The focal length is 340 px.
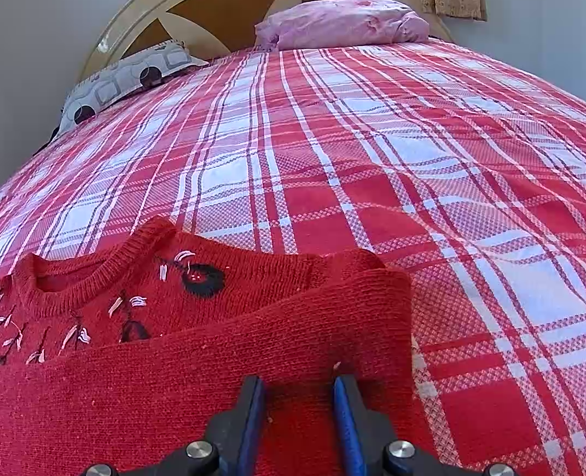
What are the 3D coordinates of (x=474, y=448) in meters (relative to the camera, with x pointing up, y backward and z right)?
(-0.068, -0.085, 0.063)

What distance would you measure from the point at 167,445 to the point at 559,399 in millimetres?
153

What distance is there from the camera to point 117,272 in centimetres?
19.9

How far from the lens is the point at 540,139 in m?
0.279

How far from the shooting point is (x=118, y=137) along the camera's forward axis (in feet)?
1.835

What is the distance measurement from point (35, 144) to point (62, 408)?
208.9 centimetres

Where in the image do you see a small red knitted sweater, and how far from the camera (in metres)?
(162, 398), 0.117 metres

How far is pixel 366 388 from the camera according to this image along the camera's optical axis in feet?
0.336

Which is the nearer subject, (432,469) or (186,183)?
(432,469)

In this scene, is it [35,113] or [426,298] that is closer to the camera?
[426,298]

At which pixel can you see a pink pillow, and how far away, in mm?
(342, 23), 931 mm

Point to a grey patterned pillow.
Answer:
[129, 80]

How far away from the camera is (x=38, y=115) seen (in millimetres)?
1427

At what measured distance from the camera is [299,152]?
291 mm

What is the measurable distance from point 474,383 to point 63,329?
8.88 inches

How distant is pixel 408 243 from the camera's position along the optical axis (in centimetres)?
17.7

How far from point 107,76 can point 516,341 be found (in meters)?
1.360

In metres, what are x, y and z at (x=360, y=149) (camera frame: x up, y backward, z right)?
(0.078, -0.280, 0.057)

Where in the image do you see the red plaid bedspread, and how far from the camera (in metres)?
[457, 184], 0.220 metres

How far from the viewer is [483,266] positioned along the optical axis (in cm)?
15.4

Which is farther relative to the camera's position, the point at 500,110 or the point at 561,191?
the point at 500,110
